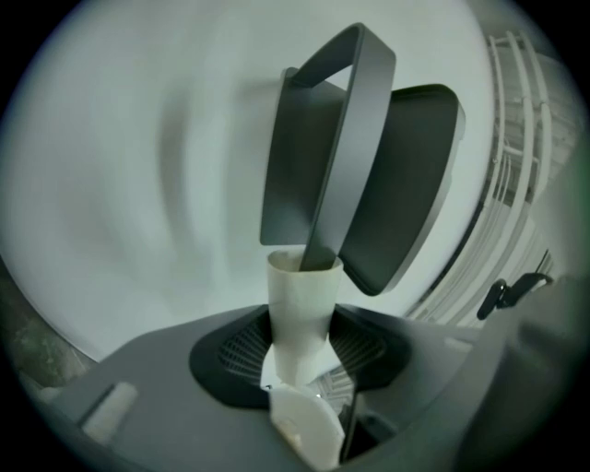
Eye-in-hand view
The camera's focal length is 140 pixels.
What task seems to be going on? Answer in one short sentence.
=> The gripper seems to be putting a pale tube onto a dark grey holder or taking it off.
What is the true 3D distance from pixel (253, 243) to pixel (233, 244) in m?
=> Around 0.019 m.
Which has the larger distance to the camera, pixel (199, 121) or pixel (390, 294)?
=> Pixel (390, 294).
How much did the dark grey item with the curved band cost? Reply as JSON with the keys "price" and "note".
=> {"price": null, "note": "The price can't be told from the photo."}
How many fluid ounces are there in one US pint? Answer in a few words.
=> 16 US fluid ounces
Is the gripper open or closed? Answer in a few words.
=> Closed around something
